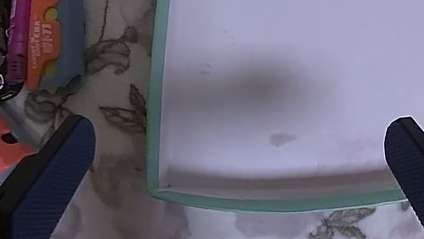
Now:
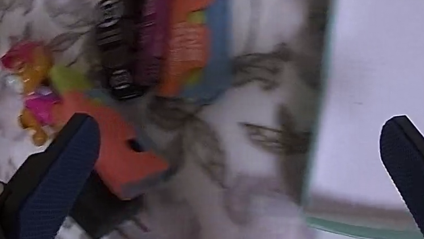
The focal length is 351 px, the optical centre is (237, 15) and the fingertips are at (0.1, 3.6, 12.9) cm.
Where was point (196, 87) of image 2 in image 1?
[52, 77]
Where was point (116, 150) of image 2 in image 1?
out of view
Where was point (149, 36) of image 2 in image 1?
[11, 37]
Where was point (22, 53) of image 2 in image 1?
out of view
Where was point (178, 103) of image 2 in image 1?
[46, 96]
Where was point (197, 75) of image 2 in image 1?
[52, 67]
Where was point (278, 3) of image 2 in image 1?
out of view
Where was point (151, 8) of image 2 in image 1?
[13, 12]
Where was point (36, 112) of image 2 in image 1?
out of view
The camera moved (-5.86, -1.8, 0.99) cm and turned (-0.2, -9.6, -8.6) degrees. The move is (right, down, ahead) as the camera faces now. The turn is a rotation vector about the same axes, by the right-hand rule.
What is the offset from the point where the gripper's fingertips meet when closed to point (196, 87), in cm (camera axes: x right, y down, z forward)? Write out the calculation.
Match in image 1: (52, 77)
Lens distortion: too large to triangulate
Depth ≈ 19.2 cm
Right of the camera = (x - centre x) × depth / focal length = (196 - 237) × 19.2 / 351 = -2.2 cm
Down from the camera = (y - centre y) × depth / focal length = (87 - 15) × 19.2 / 351 = 3.9 cm
From the fingertips = (right, down, depth) - fingertips = (-2.2, 3.9, 19.2) - (0.1, 3.6, 12.9) = (-2.3, 0.3, 6.3) cm
Between the fingers? no
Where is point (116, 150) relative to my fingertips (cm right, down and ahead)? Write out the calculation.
Match in image 1: out of view, so can't triangulate
Depth ≈ 16.5 cm
Right of the camera ≈ -6.3 cm
Down from the camera ≈ 7.0 cm
From the fingertips = (right, down, depth) - fingertips = (-6.3, 7.0, 16.5) - (0.1, 3.6, 12.9) = (-6.4, 3.4, 3.6) cm
Between the fingers? no
